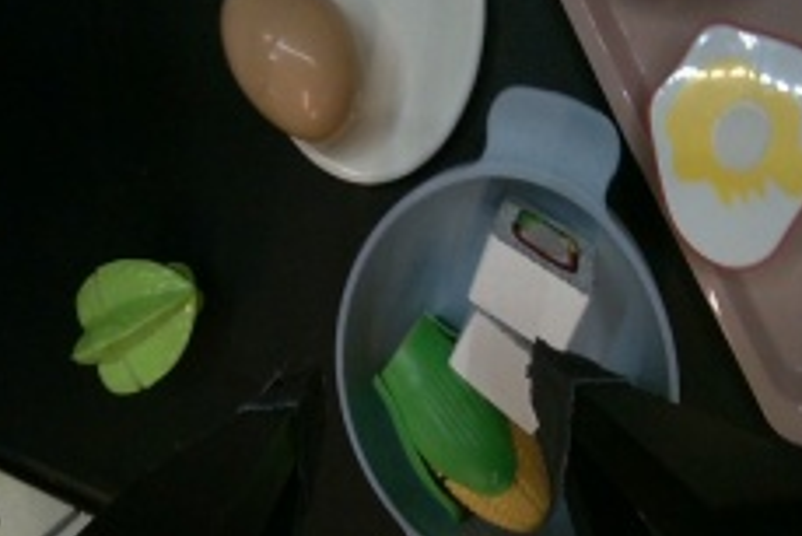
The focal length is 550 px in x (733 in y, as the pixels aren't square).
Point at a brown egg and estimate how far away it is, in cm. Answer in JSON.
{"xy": [288, 50], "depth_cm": 21.2}
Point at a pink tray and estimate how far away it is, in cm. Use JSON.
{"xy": [775, 306], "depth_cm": 21.1}
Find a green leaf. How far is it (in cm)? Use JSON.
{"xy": [127, 317], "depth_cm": 29.5}
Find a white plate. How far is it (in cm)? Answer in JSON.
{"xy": [418, 8], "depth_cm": 22.7}
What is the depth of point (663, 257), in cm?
22.4
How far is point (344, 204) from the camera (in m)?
0.269
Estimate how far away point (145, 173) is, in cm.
30.9
